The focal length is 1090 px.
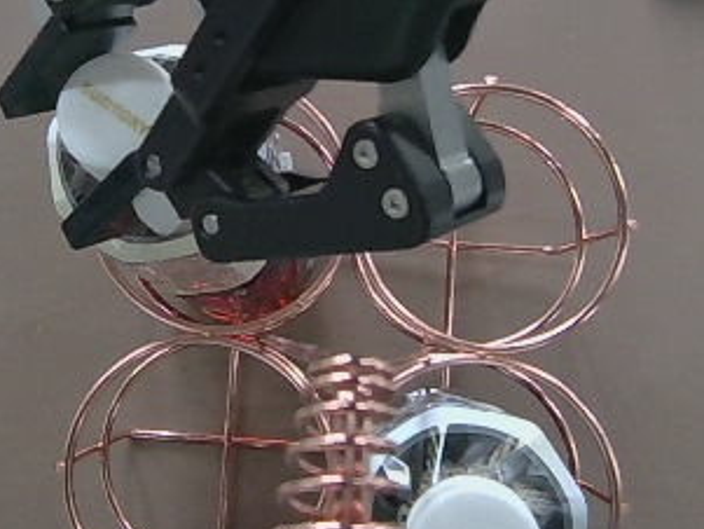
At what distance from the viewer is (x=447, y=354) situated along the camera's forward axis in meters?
0.453

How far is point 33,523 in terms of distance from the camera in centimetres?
45.0

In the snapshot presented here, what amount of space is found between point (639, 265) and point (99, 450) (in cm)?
24.1

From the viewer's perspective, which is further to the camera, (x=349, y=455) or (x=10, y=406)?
(x=10, y=406)

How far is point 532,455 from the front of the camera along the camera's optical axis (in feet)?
1.011

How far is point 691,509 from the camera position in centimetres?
47.4

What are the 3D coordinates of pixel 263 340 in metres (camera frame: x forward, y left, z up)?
(0.436, 0.036, -0.030)

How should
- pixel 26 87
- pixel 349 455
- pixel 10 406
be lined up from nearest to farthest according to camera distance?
pixel 26 87, pixel 349 455, pixel 10 406

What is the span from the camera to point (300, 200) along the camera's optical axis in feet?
0.732

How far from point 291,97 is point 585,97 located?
28.3 cm

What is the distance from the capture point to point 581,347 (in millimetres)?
475

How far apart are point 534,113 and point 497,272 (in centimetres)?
7.2

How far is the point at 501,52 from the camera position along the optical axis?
48.3 centimetres

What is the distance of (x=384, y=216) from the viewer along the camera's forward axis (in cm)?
21.1

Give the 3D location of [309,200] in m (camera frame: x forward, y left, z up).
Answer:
(0.221, 0.009, 0.013)

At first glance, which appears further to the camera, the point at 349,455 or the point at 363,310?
the point at 363,310

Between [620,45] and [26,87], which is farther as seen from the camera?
[620,45]

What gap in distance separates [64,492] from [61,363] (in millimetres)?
53

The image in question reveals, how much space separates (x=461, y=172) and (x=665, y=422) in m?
0.297

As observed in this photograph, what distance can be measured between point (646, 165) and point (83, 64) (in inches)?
11.43

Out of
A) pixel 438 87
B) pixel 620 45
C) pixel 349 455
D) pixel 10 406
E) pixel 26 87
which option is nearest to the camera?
pixel 438 87

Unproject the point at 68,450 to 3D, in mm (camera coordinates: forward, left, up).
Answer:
(451, 118, -77)

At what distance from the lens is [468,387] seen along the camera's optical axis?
1.541 feet
